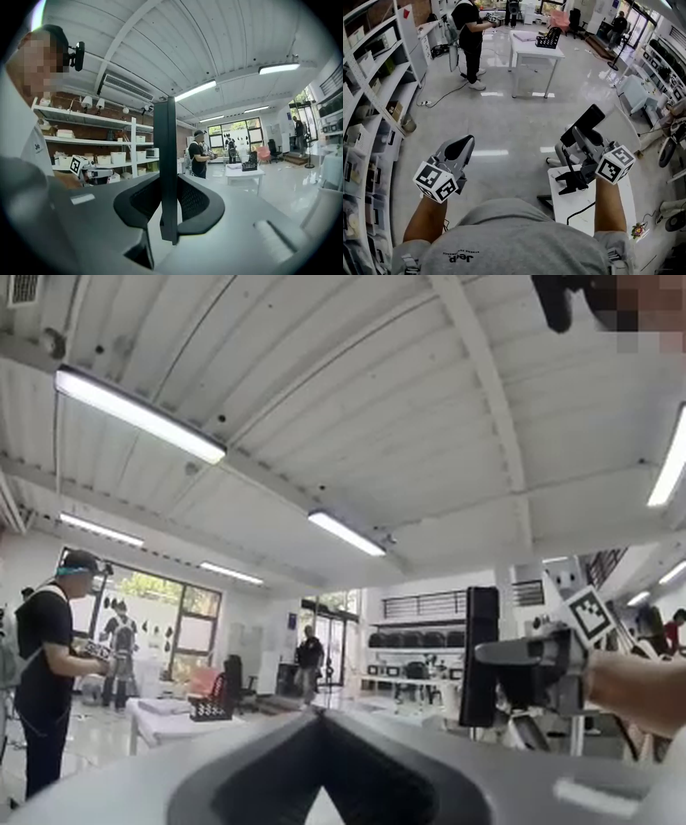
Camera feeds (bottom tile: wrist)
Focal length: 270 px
What's the distance from my viewpoint to the handset at (x=479, y=619)?
=> 0.33 m.
What depth does the camera see the point at (x=433, y=426) at?
=> 1.98 m.
What's the distance from my viewpoint to the point at (x=424, y=352)?
=> 1.45 m.
whether the point at (x=456, y=549) is farther from the viewer than the point at (x=282, y=373)
=> Yes.
how far is it the handset at (x=479, y=619) to the point at (x=424, y=352)
=> 1.74 m.
what's the real distance the point at (x=348, y=446) to the point at (x=433, y=426)
=> 0.70 m.
Please determine whether the point at (x=401, y=643) is closer to the camera than the point at (x=348, y=446).
=> No.
